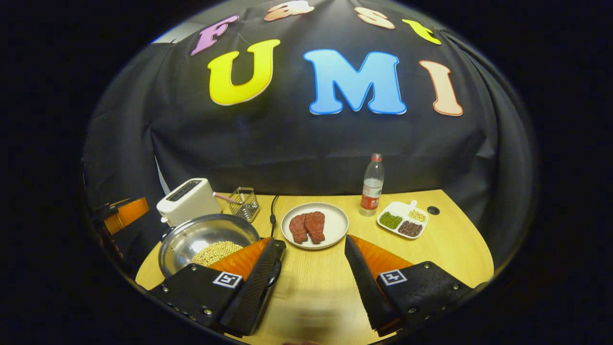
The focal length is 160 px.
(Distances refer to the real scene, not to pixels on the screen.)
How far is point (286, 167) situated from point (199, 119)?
1.460 ft

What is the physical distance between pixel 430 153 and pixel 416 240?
38.7 cm

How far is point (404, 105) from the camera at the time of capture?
16.18 inches

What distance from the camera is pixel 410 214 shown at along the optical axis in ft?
1.371

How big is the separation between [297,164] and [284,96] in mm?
287

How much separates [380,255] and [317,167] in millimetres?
484

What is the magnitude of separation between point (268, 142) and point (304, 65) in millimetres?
347

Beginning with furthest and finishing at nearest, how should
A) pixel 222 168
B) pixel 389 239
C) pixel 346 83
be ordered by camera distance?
pixel 222 168 > pixel 346 83 > pixel 389 239

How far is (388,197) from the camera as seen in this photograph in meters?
0.550

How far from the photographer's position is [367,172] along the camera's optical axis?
43.9 centimetres

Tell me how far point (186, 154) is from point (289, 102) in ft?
1.637

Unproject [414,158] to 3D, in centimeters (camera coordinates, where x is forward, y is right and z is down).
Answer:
(48.8, 41.8, -7.7)

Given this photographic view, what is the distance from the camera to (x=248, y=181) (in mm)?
604

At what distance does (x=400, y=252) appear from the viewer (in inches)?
12.11

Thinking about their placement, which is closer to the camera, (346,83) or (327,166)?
(346,83)

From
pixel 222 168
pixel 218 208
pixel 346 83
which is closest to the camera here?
pixel 346 83

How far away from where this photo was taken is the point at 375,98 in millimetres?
422

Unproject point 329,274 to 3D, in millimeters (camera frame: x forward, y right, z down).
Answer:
(294, 52, 268)

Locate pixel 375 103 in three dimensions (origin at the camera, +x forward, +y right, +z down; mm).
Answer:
(431, 232, -281)

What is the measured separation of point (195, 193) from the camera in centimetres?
37.6

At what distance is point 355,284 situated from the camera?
0.253m

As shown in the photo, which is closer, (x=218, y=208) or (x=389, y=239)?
(x=389, y=239)

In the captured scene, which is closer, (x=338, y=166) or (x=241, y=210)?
(x=241, y=210)
